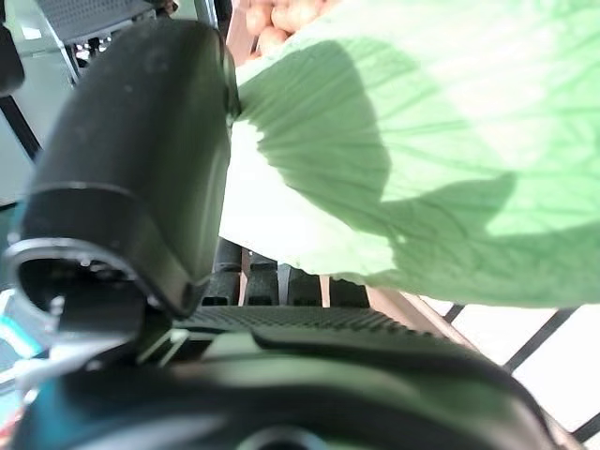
Q1. What's the camera's distance to the spot at pixel (107, 292), in cm?
A1. 5.3 centimetres from the camera.

Q2. Tell me the distance between the camera and the spot at pixel (67, 320). Measure in cm.
A2. About 5.1 centimetres.

Q3. How far away from the viewer does the spot at pixel (129, 331) sit, in cm?
A3. Approximately 5.1 centimetres.

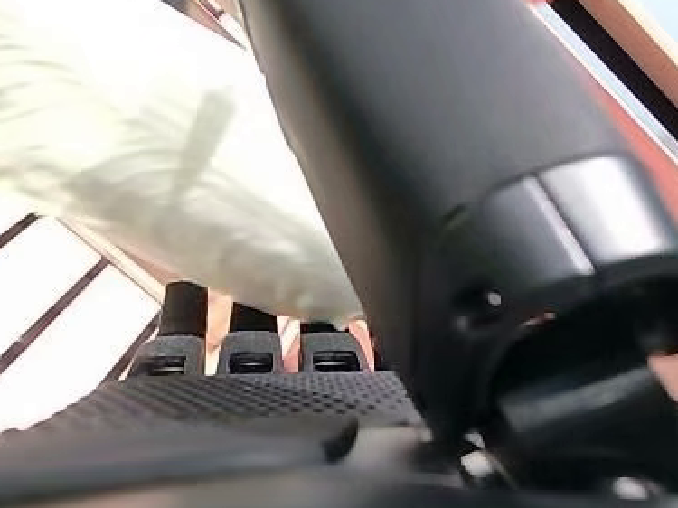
Q4. What's the camera's distance to the spot at pixel (536, 451), in cm?
A4. 6.2 centimetres from the camera.

Q5. Tell me the distance between the camera and the spot at pixel (590, 46). Measure in cm.
A5. About 74.6 centimetres.

Q6. How far away from the viewer does the spot at pixel (555, 458) sit, in cm?
A6. Approximately 6.2 centimetres.

